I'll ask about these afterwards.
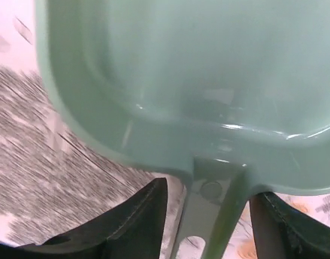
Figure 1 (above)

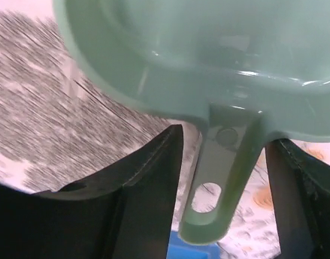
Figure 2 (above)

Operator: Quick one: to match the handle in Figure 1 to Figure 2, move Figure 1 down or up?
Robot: up
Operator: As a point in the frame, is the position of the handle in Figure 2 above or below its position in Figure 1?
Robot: above
